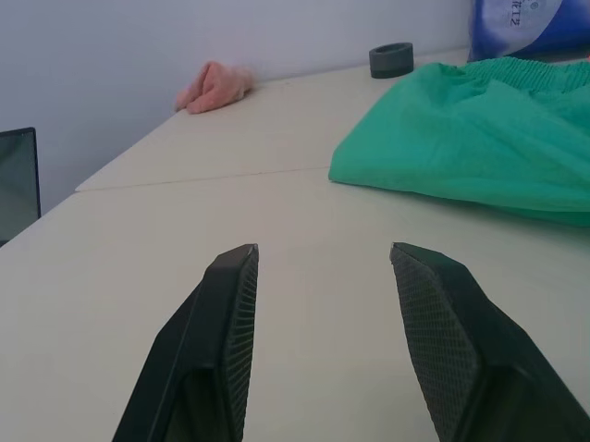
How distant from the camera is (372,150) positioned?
0.274 meters

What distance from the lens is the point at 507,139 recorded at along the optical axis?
7.86 inches

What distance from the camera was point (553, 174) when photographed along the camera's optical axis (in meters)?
0.185

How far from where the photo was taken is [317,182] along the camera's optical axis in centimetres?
31.5

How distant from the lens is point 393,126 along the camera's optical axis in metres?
0.268

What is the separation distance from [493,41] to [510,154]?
12.30 inches

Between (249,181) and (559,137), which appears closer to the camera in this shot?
(559,137)

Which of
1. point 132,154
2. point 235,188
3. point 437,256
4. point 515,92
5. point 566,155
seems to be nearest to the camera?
point 437,256

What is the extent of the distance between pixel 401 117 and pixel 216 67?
16.85 inches

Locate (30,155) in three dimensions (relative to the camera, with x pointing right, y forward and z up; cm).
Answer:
(-48.8, 66.2, 12.0)

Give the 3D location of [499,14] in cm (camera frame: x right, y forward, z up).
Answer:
(23.5, 41.4, 23.8)

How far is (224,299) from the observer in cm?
6.9

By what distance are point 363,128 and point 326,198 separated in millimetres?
62

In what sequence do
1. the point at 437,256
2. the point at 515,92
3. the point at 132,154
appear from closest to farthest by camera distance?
the point at 437,256, the point at 515,92, the point at 132,154

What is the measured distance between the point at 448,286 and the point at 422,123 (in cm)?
20.0

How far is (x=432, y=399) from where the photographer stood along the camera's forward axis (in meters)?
0.073

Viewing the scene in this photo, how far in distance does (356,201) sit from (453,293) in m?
0.212

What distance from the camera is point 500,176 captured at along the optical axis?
204 mm

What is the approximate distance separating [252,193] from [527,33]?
0.367 metres

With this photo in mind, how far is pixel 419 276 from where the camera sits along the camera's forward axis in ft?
0.263

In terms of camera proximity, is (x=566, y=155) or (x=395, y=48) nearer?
(x=566, y=155)

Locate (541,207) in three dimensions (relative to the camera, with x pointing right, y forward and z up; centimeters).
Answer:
(13.3, 19.4, 0.7)

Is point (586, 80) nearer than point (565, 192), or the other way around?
point (565, 192)
